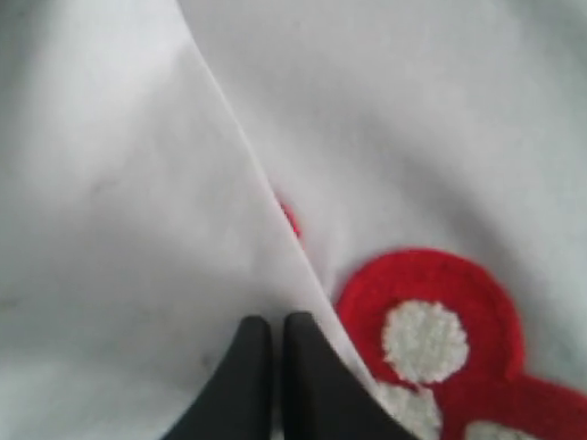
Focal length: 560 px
please estimate depth for the point seen at <431, 299>
Reply in plain English. -> The point seen at <431, 299> sits about 13.5 cm away.
Along the viewing direction, how far away is the point at <387, 28>? Reply in plain English. -> The point at <387, 28> sits about 14.0 cm away.
If you measured straight from the point seen at <431, 299> to the point at <353, 362> with a ruler, what would you get? Reply in plain English. -> About 2.4 cm.
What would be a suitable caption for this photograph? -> Gripper above white fabric with a red design
Estimate how far from the lens the point at <323, 268> is. Reply in plain English. -> Estimated at 13.7 cm.
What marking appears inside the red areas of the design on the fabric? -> White spots
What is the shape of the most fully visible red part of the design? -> Round
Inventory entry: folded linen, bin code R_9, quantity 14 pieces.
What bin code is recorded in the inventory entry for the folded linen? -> R_9
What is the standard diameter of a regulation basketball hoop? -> A regulation basketball hoop has an inside diameter of 18 inches, or about 46 centimetres.
